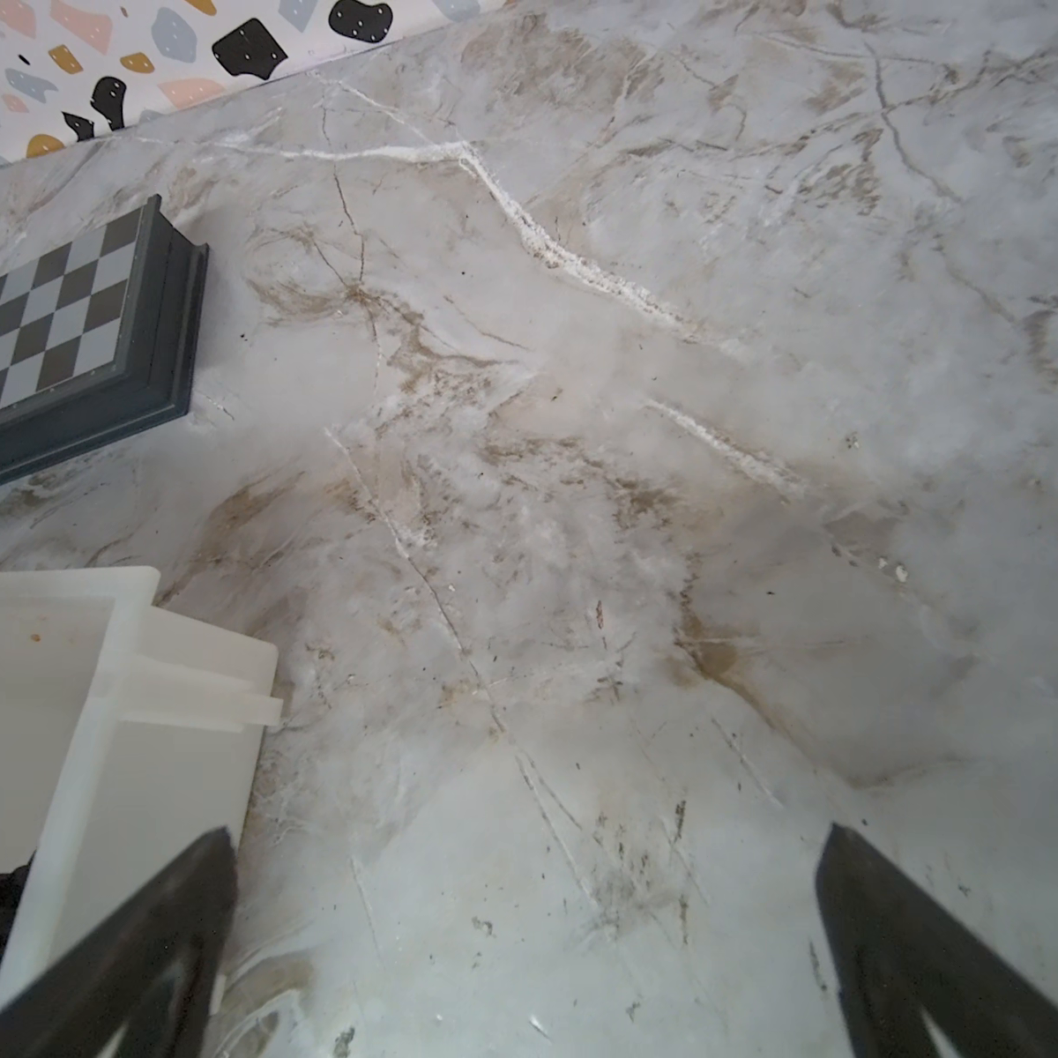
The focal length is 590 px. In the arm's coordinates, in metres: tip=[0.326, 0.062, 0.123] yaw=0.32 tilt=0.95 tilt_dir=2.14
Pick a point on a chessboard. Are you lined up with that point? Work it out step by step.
Chessboard: pixel (50, 361)
Going straight down, the gripper lands at: (634, 843)
Gap right in the picture ≈ -0.293 m
Gap up in the picture ≈ 0.221 m
Picture right, in the arm's axes = (cos(yaw), sin(yaw)) = (cos(0.32), sin(0.32)) = (0.949, 0.315)
Picture up, in the arm's axes = (-sin(yaw), cos(yaw)) = (-0.315, 0.949)
Move = gap right * picture right + gap up * picture up = -0.293 * (0.949, 0.315) + 0.221 * (-0.315, 0.949) = (-0.348, 0.117) m
Goal = tip + move = (0.326, 0.062) + (-0.348, 0.117) = (-0.022, 0.179) m
Length of the move = sqrt((-0.348)^2 + 0.117^2) = 0.367 m
Lined up (within 0.02 m)? 0.367 >= 0.02, so no
